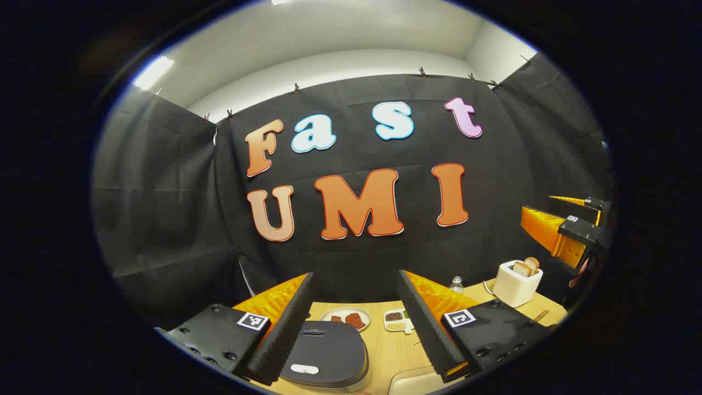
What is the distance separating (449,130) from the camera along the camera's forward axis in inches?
27.00

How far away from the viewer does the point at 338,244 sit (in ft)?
2.551

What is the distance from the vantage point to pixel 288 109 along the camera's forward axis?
0.846 meters

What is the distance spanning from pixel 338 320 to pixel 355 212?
0.543 meters

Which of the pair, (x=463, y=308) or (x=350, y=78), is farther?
(x=350, y=78)

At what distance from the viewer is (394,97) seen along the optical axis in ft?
2.428

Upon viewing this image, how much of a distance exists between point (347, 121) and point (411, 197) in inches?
20.07

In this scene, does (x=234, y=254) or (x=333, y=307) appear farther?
(x=234, y=254)

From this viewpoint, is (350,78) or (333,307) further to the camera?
(350,78)

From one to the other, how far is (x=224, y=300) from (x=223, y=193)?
0.766 m

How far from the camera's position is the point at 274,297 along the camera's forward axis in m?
0.093

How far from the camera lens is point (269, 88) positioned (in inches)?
36.33

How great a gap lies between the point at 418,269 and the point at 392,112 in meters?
0.852

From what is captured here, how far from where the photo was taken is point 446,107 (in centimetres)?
68.3

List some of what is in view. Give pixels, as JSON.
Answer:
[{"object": "white toaster", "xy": [517, 282]}, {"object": "pale container", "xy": [417, 381]}, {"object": "dark grey rice cooker", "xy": [329, 351]}, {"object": "white button", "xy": [304, 370]}, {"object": "wooden table", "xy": [392, 351]}, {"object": "slim wooden handle", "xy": [540, 315]}]

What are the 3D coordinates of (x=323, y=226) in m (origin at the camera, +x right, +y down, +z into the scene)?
(-0.130, 0.138, 0.793)

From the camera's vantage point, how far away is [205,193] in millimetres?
779

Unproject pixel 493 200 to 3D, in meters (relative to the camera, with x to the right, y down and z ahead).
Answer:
(0.673, 0.000, 0.637)
